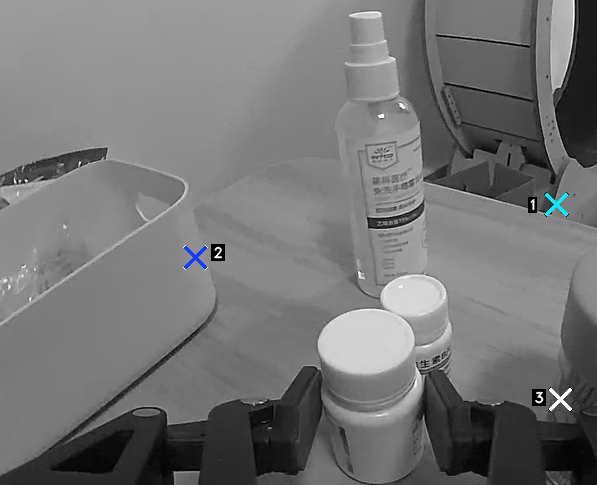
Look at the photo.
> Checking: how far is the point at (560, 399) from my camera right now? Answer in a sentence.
From the lens, the point at (560, 399) is about 13.0 cm away.
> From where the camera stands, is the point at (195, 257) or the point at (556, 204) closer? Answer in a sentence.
The nearer to the camera, of the point at (195, 257) and the point at (556, 204), is the point at (195, 257).
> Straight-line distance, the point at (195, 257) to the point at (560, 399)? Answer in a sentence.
The vector from the point at (195, 257) to the point at (560, 399) has a length of 17.5 cm.
